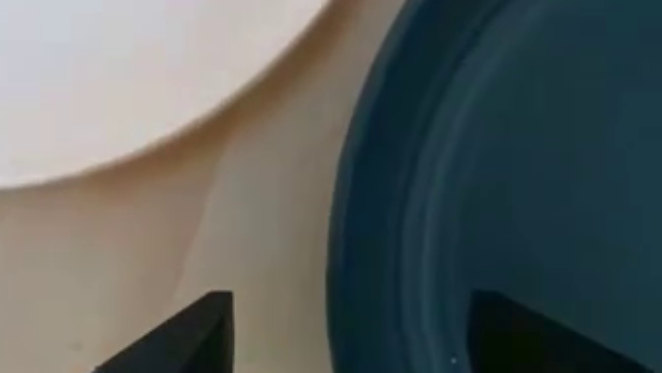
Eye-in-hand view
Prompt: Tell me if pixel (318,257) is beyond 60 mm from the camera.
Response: yep

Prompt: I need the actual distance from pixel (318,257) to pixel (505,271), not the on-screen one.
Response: 40 mm

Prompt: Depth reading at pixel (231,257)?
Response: 140 mm

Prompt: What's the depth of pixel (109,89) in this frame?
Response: 136 mm

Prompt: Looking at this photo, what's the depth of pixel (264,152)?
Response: 141 mm

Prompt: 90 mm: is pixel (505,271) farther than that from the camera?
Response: yep

